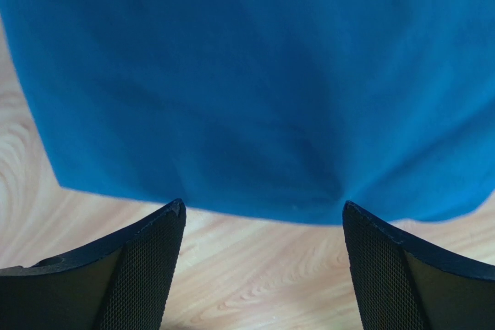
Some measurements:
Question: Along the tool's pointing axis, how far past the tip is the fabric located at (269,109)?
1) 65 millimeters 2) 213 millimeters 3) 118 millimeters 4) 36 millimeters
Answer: 4

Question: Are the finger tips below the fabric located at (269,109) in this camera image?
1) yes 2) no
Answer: 1

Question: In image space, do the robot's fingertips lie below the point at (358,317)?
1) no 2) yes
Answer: 1

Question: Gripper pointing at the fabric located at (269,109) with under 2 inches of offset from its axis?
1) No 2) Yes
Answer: 2

